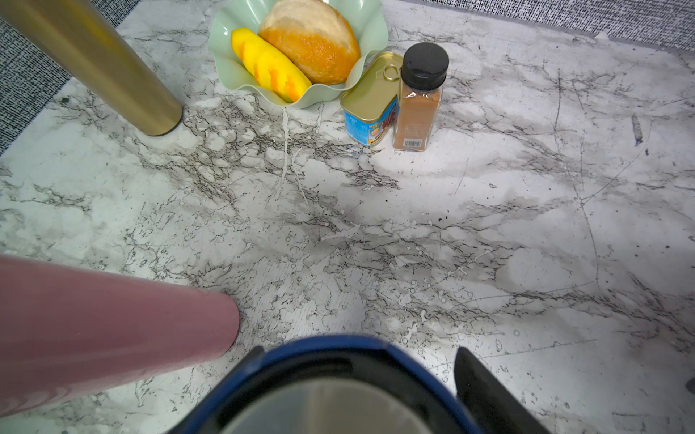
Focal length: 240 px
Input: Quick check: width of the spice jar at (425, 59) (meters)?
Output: 0.039 m
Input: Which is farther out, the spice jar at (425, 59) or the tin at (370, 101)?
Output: the tin
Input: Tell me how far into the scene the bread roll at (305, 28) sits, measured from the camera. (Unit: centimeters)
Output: 29.1 cm
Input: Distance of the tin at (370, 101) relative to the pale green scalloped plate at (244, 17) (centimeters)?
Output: 22.6 cm
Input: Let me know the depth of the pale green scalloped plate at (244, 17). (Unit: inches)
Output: 13.1 in
